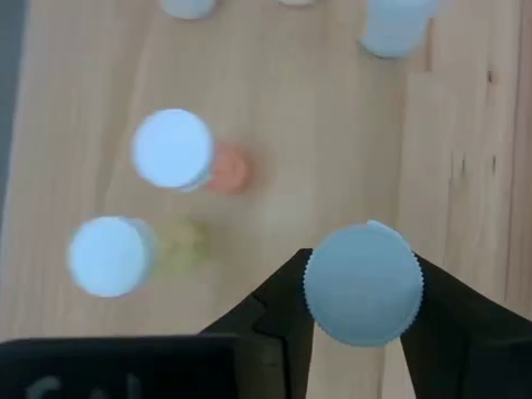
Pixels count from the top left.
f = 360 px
- Estimate the pale-blue bottle at (362, 284)'s real width, not how big it looks in the image. Roughly is fine. Spell it out.
- Twenty-six millimetres.
- what depth is the pale-blue bottle at (362, 284) at
Roughly is fine. Spell it out.
- Seventy-seven millimetres.
